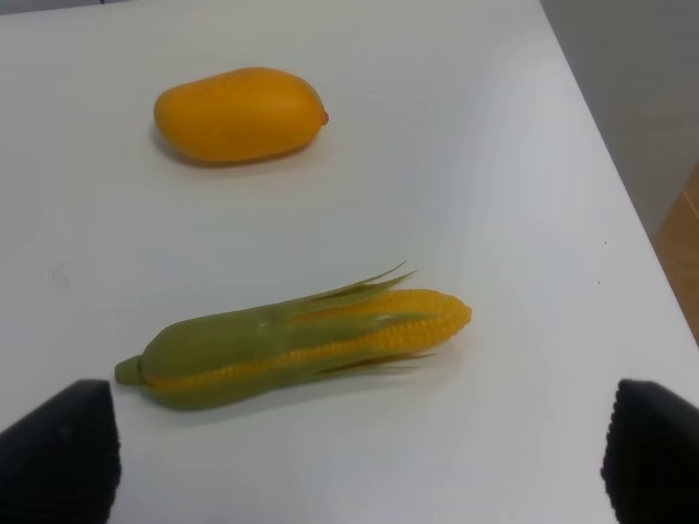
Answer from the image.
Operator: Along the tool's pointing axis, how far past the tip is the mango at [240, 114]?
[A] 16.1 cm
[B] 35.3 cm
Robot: B
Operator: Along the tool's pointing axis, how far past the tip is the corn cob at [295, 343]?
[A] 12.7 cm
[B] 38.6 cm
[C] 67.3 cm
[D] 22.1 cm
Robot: D
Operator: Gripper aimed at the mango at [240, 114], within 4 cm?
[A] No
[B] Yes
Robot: A
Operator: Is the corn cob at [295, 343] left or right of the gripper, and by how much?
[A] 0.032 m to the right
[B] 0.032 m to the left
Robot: B
